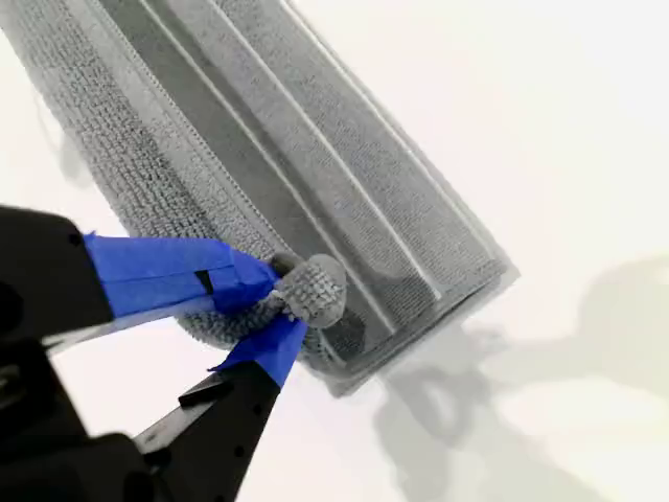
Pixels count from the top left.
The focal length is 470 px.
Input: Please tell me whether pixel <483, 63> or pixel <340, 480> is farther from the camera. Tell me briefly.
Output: Of the pair pixel <483, 63> and pixel <340, 480>, the one farther out is pixel <340, 480>.
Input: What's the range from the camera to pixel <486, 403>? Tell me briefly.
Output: The distance from the camera to pixel <486, 403> is 8.2 inches.
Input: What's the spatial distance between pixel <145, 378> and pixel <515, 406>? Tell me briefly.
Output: The direct distance between pixel <145, 378> and pixel <515, 406> works out to 8.2 inches.
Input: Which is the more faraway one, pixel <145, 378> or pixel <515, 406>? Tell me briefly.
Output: As for pixel <145, 378> and pixel <515, 406>, the farther away is pixel <145, 378>.
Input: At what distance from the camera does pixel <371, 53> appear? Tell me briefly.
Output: Pixel <371, 53> is at a depth of 7.8 inches.
